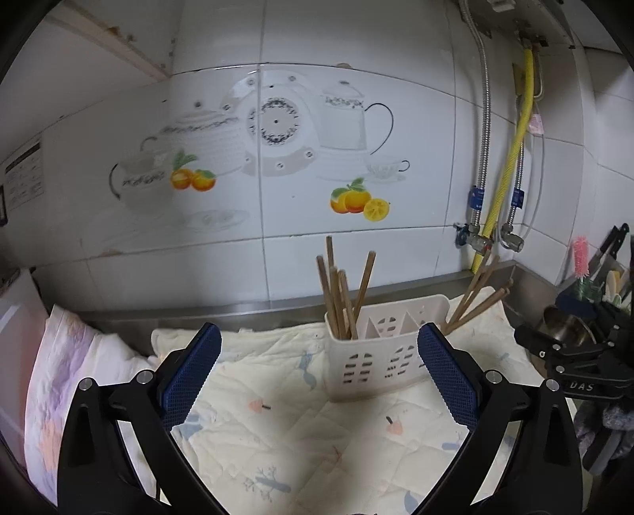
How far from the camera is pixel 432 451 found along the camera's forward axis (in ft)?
0.767

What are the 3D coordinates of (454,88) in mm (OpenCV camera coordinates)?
(242, -300, 311)

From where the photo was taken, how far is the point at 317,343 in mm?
395

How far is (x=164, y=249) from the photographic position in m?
0.314

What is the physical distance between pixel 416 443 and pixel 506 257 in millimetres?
537

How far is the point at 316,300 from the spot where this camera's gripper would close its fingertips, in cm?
27.1

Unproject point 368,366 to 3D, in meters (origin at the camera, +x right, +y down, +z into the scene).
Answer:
(0.066, 0.149, 0.301)

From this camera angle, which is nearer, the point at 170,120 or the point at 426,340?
the point at 426,340

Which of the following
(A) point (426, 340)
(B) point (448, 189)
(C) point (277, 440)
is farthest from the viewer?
(B) point (448, 189)

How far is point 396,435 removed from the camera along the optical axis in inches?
10.54

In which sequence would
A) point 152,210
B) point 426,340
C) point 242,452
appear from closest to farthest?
1. point 426,340
2. point 242,452
3. point 152,210

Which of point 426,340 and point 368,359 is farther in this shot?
point 368,359

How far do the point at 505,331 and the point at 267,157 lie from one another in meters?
0.617

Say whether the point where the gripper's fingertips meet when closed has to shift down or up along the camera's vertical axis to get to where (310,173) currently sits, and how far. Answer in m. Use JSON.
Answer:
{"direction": "up", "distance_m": 0.149}

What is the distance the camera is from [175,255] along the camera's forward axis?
323 mm

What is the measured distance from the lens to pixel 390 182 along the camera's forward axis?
1.186 ft

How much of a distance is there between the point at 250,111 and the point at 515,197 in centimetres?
53.7

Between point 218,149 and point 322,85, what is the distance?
0.543ft

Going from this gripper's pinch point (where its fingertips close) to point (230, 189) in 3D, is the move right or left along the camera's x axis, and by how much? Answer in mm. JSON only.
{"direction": "left", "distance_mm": 120}

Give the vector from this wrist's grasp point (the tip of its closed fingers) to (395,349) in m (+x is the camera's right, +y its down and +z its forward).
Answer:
(0.099, 0.087, 0.161)

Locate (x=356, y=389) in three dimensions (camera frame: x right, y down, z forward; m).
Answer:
(0.056, 0.199, 0.323)

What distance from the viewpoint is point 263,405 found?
316 millimetres

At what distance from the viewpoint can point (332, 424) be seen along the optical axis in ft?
0.963

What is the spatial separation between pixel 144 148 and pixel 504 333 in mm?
779

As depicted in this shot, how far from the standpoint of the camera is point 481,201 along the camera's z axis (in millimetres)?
376

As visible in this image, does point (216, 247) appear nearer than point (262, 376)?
Yes

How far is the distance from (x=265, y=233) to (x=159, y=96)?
0.259 meters
